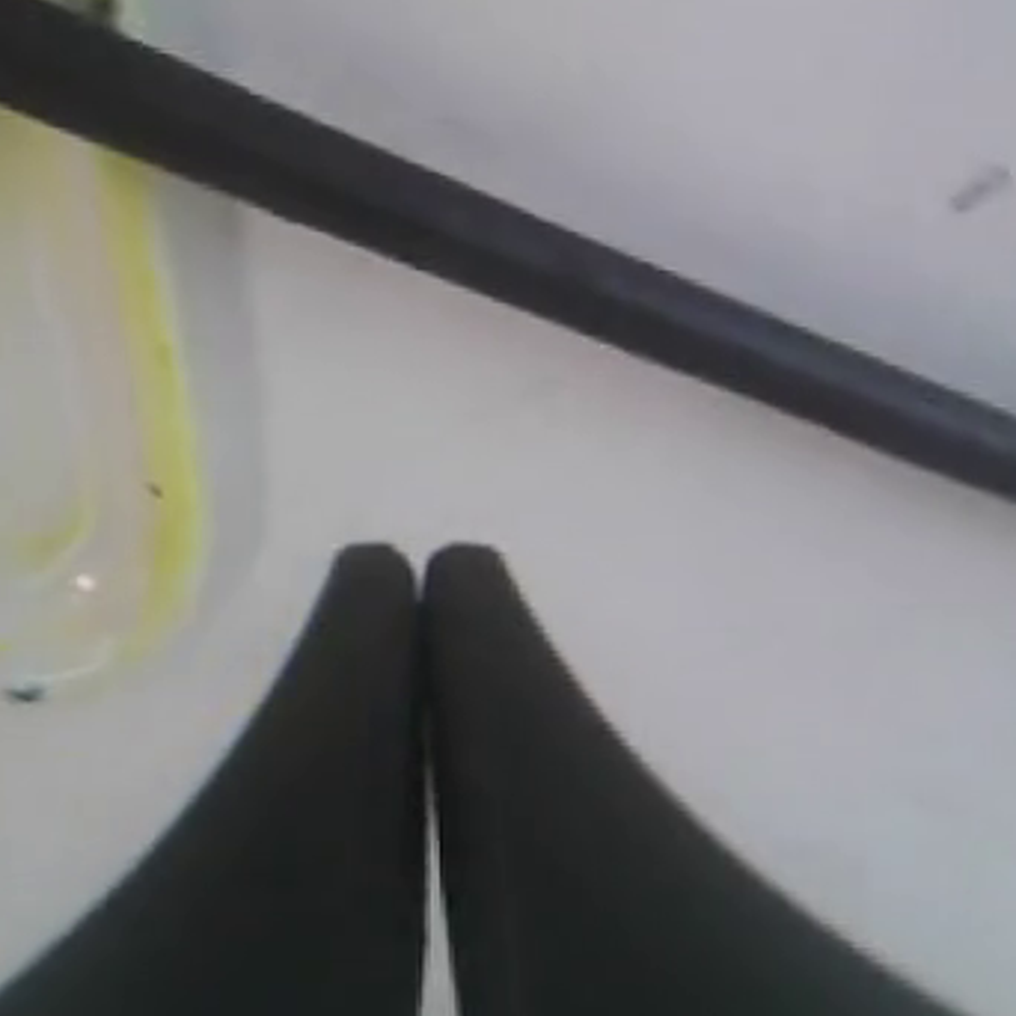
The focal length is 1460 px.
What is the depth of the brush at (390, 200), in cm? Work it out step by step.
True span ≈ 1.1 cm
Edge pixels: (371, 247), (407, 162)
Span in pixels = √((407 - 371)² + (247 - 162)²) = 92 px
Distance from the camera = focal length · true span / span in pixels = 1460 · 1.1 / 92 = 17.5 cm
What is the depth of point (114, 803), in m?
0.223
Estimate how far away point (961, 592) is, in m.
0.191
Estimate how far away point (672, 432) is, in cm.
18.8
